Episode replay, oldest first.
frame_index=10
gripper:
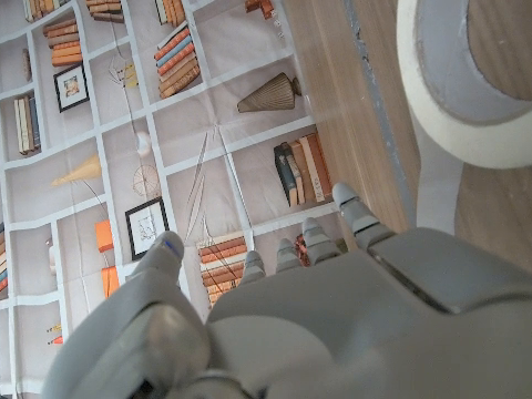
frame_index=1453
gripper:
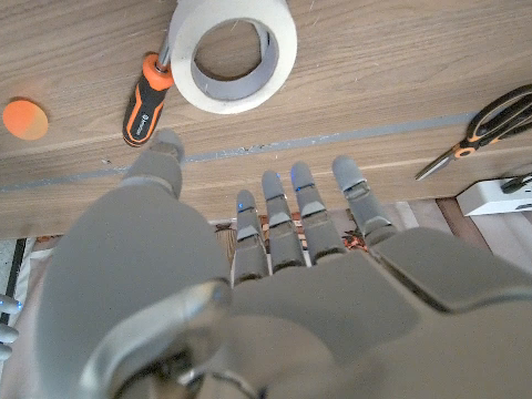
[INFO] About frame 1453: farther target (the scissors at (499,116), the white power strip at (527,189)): white power strip
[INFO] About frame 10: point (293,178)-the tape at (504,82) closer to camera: tape at (504,82)
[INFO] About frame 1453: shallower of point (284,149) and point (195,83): point (195,83)
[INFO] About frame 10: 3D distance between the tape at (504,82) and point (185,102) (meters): 0.534
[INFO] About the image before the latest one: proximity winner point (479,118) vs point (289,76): point (479,118)
